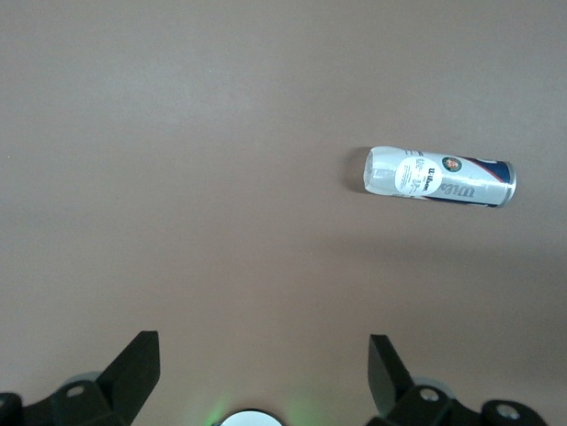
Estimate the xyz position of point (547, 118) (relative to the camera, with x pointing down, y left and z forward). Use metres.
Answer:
(-0.154, -0.429, 0.573)

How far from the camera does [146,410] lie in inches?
28.45

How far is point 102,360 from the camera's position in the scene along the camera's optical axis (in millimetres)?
702

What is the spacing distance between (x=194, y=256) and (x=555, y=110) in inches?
25.72

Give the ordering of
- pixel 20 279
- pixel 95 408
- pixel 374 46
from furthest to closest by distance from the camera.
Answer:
pixel 20 279 > pixel 374 46 > pixel 95 408

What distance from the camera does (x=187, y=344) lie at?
686mm

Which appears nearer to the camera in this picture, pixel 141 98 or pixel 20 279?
pixel 141 98

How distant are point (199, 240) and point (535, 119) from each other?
599mm

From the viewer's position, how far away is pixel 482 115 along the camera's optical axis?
0.576 meters

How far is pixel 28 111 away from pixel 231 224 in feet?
1.280

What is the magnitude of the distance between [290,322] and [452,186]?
37.0cm

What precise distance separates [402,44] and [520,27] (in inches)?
7.12

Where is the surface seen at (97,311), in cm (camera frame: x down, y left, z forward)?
(18.9, 35.6, 67.9)

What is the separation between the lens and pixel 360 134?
59.0 cm

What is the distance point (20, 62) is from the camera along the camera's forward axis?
58.9 cm

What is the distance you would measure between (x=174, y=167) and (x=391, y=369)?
0.559 meters

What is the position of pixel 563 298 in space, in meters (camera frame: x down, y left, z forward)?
(0.156, -0.512, 0.636)

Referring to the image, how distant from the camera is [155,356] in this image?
0.147m

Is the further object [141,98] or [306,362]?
[306,362]

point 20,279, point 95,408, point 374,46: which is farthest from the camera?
point 20,279

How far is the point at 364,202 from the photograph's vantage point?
2.014 feet

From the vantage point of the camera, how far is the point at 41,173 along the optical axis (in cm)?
62.6
